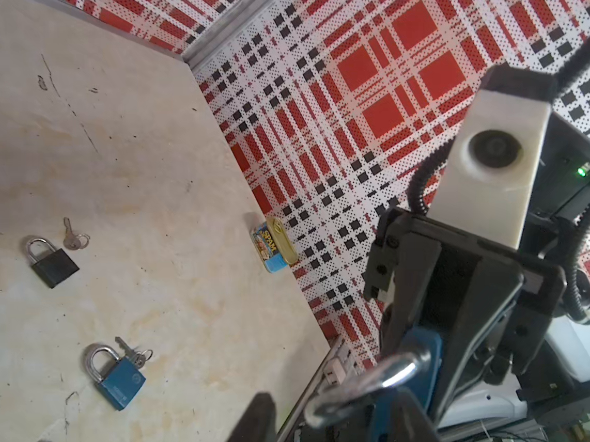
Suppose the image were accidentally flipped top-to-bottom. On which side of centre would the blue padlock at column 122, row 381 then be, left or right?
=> Left.
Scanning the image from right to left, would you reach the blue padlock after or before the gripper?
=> After.
